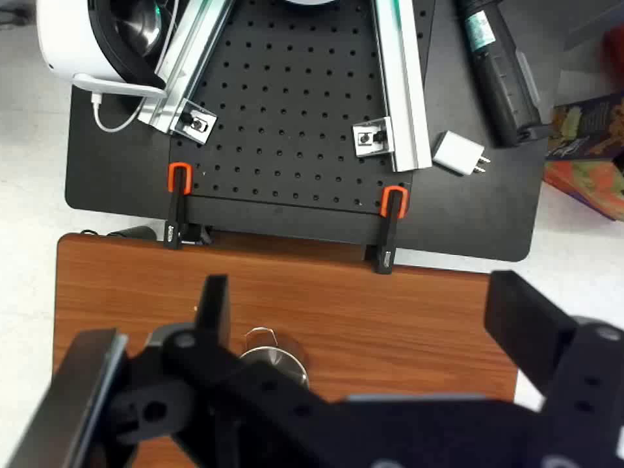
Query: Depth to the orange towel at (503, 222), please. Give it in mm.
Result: no orange towel in view
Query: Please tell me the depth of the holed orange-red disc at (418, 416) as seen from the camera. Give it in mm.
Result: not in frame
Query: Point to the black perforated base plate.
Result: (284, 130)
